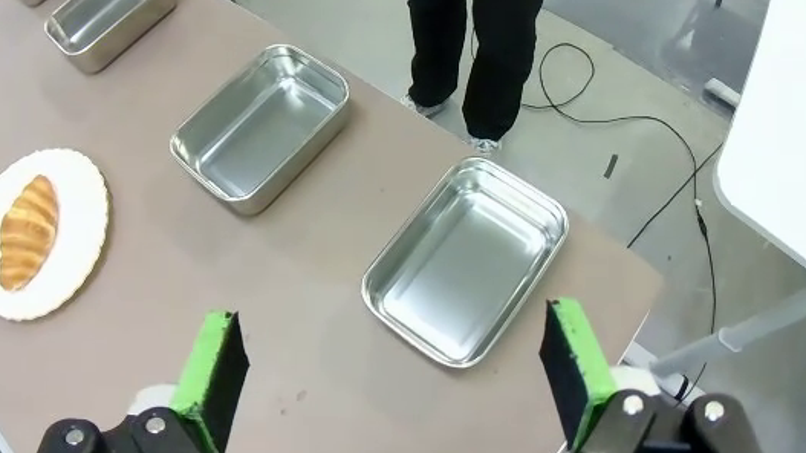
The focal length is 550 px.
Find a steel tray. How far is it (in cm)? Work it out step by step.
Position in the image: (458, 271)
Endpoints: (407, 339), (524, 182)
Apparent span = sqrt((524 - 407)^2 + (339 - 182)^2) = 196 px
True span: about 18.8 cm
Distance = focal length * true span / apparent span = 550 * 18.8 / 196 = 52.8 cm
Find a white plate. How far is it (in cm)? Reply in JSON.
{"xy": [74, 175], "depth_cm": 62.0}
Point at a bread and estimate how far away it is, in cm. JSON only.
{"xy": [29, 225], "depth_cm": 55.5}
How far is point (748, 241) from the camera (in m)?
1.389
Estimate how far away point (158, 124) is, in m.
0.658
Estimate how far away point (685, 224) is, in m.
1.449
